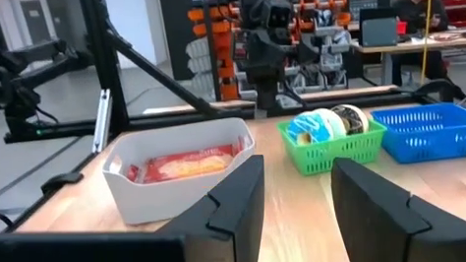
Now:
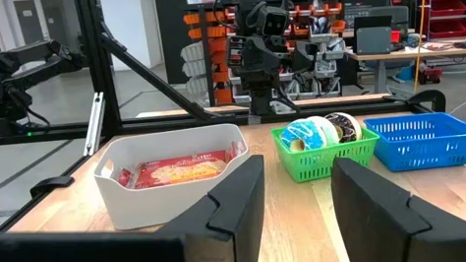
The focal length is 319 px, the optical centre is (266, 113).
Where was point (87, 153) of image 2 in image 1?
[95, 149]
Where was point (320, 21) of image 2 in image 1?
[325, 13]
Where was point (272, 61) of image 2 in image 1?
[277, 54]
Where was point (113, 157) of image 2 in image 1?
[121, 153]
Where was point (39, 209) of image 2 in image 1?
[50, 205]
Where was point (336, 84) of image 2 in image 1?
[342, 77]
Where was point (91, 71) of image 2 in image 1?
[98, 68]
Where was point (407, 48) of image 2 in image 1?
[414, 39]
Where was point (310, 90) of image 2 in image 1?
[316, 83]
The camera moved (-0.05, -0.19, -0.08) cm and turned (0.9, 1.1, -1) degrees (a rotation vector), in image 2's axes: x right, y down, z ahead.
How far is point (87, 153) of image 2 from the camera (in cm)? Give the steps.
Same point in image 1: (95, 149)
Lens distortion: small
Without the rotation = (95, 149) rotated by (-0.9, -1.1, 1) degrees = (86, 151)
Parallax in y = 151 − 153 = -2 px, too small to triangulate
Depth by eye ≈ 64.9 cm
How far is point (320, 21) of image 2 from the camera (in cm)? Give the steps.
Same point in image 1: (325, 13)
Lens distortion: small
Without the rotation = (325, 13) rotated by (-0.9, -1.1, 1) degrees = (320, 20)
Parallax in y = 20 − 21 = -1 px, too small to triangulate
Depth by eye ≈ 227.6 cm
